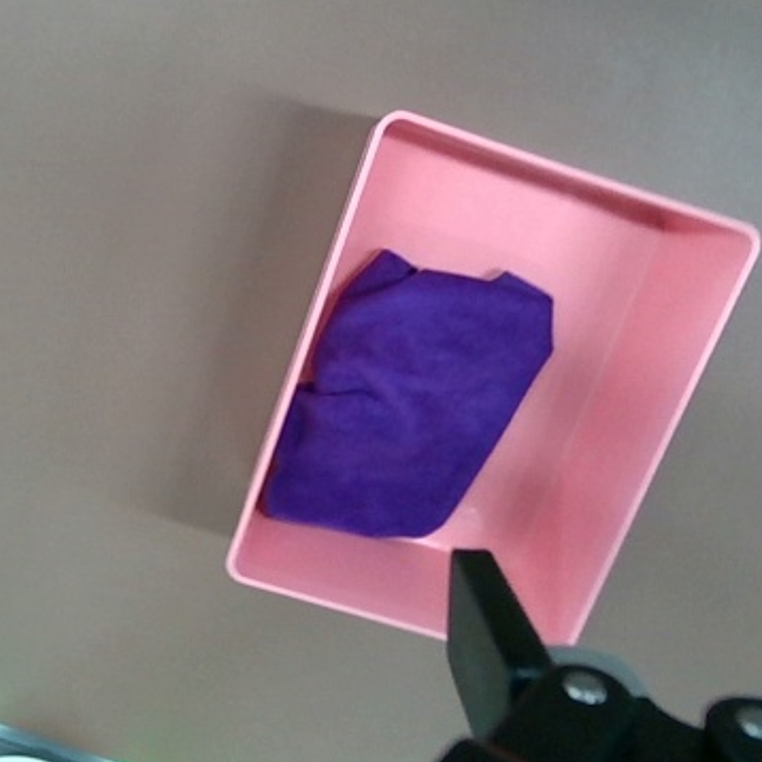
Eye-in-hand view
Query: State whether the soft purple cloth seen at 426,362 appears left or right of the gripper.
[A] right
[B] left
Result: [A]
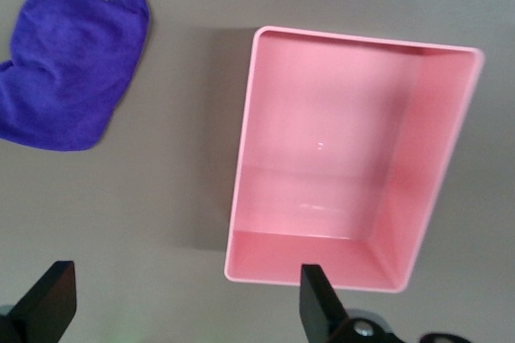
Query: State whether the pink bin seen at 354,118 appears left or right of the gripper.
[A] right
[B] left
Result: [A]
